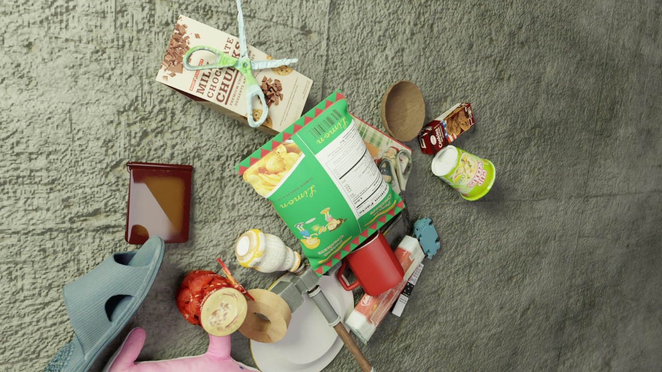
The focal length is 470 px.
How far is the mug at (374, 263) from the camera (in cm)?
88.8
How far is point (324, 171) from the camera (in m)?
0.715
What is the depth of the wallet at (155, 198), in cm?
68.2
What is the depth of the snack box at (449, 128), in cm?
100.3
